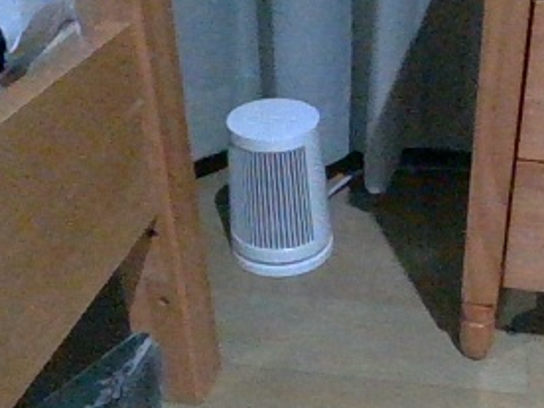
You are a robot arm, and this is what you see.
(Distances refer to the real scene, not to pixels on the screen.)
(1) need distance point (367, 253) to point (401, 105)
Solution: 0.200 m
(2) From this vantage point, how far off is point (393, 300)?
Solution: 0.925 m
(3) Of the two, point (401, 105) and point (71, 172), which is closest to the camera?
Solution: point (71, 172)
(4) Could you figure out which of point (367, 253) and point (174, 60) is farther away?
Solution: point (367, 253)
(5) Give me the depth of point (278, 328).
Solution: 0.905 m
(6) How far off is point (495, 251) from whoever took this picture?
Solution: 0.732 m
